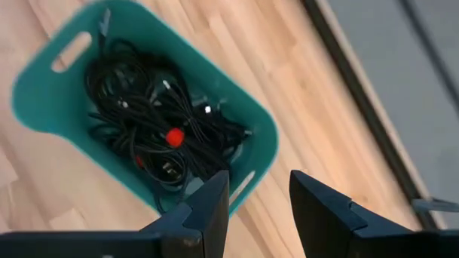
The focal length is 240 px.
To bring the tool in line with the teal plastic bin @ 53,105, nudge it left.
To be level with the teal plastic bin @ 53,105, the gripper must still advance 21.5 cm.
